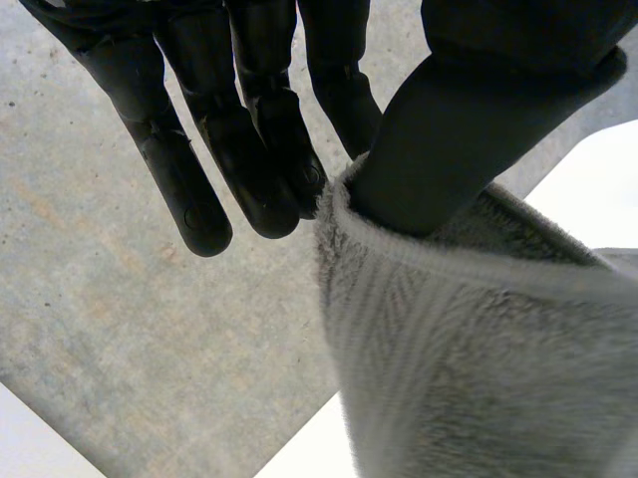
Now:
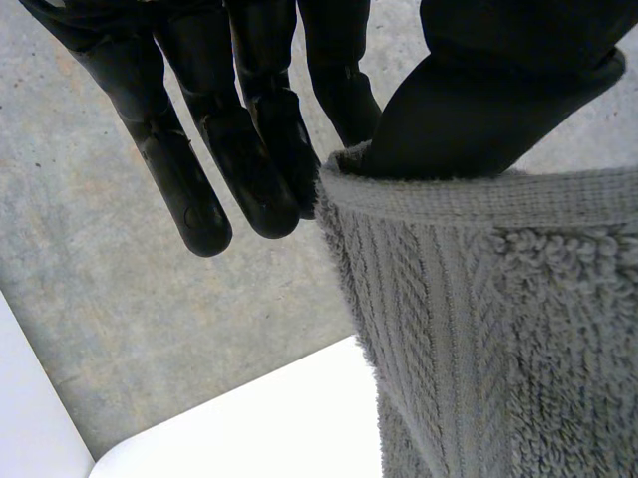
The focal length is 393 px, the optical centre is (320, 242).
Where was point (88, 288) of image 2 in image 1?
[130, 396]
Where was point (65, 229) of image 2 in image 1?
[91, 352]
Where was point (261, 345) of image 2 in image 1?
[302, 387]
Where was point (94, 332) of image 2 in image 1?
[149, 433]
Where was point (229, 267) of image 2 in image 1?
[249, 329]
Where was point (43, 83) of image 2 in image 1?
[27, 230]
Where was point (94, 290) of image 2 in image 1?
[136, 396]
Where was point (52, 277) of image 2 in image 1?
[94, 399]
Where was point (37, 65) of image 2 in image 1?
[16, 217]
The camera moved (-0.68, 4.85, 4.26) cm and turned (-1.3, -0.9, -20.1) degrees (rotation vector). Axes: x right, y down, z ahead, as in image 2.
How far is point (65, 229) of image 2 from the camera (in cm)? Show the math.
In image 1: (91, 352)
Lens distortion: small
Without the rotation = (91, 352) rotated by (1.3, 0.9, 20.1) degrees = (78, 259)
Parallax in y = 259 - 229 = 30 px
Pixels from centre = 259 - 242 = 17 px
Depth = (focal length * move down - pixels from centre * move ahead) / parallax = (393 * 4.85 - 17 * 4.26) / 30 = (1906.05 - 72.42) / 30 = 1833.63 / 30 = 61.1 cm
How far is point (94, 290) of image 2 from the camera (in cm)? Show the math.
In image 1: (136, 396)
Lens distortion: small
Without the rotation = (136, 396) rotated by (1.3, 0.9, 20.1) degrees = (105, 315)
Parallax in y = 315 - 290 = 25 px
Pixels from centre = 315 - 242 = 73 px
Depth = (focal length * move down - pixels from centre * move ahead) / parallax = (393 * 4.85 - 73 * 4.26) / 25 = (1906.05 - 310.98) / 25 = 1595.07 / 25 = 63.8 cm
